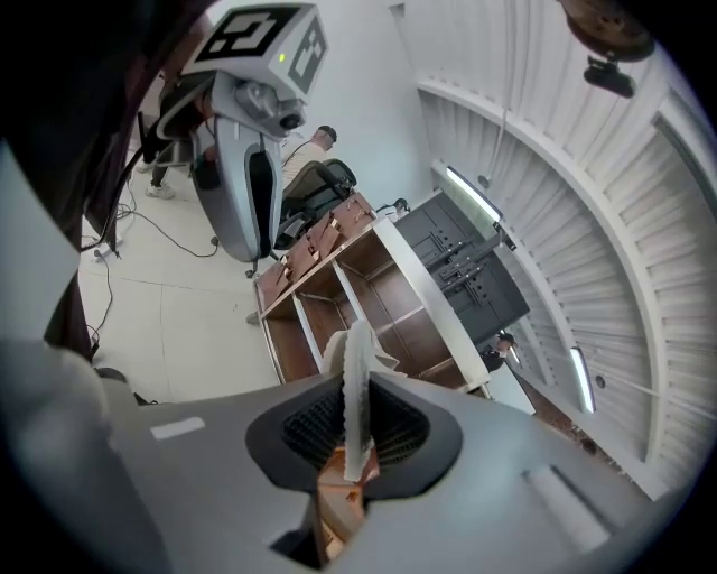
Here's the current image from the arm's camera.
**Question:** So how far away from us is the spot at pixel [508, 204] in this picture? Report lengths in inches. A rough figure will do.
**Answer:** ~77 in

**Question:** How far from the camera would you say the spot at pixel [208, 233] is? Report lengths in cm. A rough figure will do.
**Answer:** ~106 cm

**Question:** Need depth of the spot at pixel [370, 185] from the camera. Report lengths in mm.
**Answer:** ~2913 mm

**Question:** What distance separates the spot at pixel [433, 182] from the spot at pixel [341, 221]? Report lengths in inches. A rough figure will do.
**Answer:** ~158 in

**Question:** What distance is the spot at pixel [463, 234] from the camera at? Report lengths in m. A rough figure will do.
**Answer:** ~1.15 m

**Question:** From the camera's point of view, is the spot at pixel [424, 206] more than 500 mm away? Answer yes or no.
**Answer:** yes

